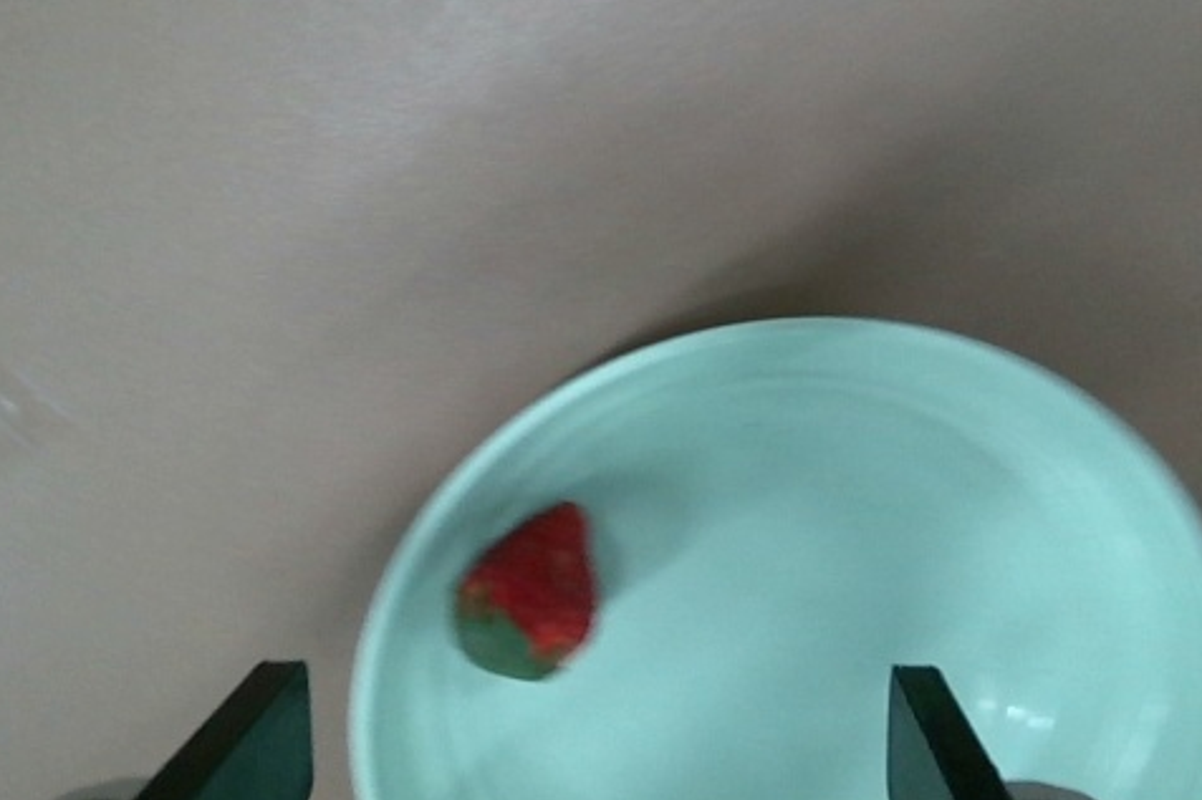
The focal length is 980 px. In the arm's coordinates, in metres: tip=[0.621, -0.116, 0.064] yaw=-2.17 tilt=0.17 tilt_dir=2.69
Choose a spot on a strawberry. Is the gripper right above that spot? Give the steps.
Strawberry: at (523, 601)
Spot straight below the gripper: (612, 516)
Error right in the picture ≈ -0.018 m
Error up in the picture ≈ -0.006 m
Picture right, in the arm's axes = (cos(yaw), sin(yaw)) = (cos(-2.17), sin(-2.17)) = (-0.564, -0.826)
Picture up, in the arm's axes = (-sin(yaw), cos(yaw)) = (0.826, -0.564)
Move = error right * picture right + error up * picture up = -0.018 * (-0.564, -0.826) + (-0.006) * (0.826, -0.564) = (0.005, 0.018) m
New position = tip + move = (0.621, -0.116) + (0.005, 0.018) = (0.626, -0.098) m
Distance to move = sqrt(0.005^2 + 0.018^2) = 0.019 m
Lined up (within 0.02 m)? 0.019 < 0.02, so yes
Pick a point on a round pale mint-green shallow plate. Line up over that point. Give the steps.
Round pale mint-green shallow plate: at (827, 500)
Spot straight below the gripper: (612, 516)
Error right in the picture ≈ 0.049 m
Error up in the picture ≈ 0.002 m
Picture right, in the arm's axes = (cos(yaw), sin(yaw)) = (cos(-2.17), sin(-2.17)) = (-0.564, -0.826)
Picture up, in the arm's axes = (-sin(yaw), cos(yaw)) = (0.826, -0.564)
Move = error right * picture right + error up * picture up = 0.049 * (-0.564, -0.826) + 0.002 * (0.826, -0.564) = (-0.026, -0.042) m
New position = tip + move = (0.621, -0.116) + (-0.026, -0.042) = (0.595, -0.158) m
Distance to move = sqrt((-0.026)^2 + (-0.042)^2) = 0.049 m
Lined up to begin with (within 0.02 m)? 0.049 >= 0.02, so no
